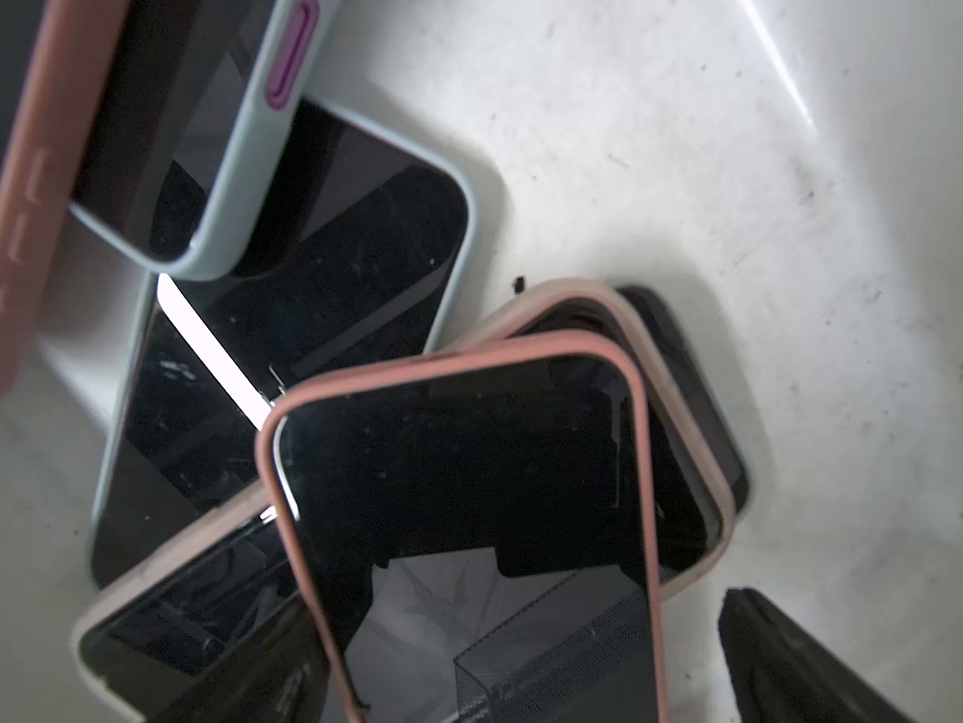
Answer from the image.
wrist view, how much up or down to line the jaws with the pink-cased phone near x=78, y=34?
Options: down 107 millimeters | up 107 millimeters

up 107 millimeters

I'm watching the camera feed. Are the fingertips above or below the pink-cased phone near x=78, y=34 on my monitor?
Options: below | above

below

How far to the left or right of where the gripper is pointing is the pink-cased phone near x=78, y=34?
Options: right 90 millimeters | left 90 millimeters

left 90 millimeters

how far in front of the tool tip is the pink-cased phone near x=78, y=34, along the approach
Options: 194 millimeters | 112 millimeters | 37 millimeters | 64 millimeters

37 millimeters

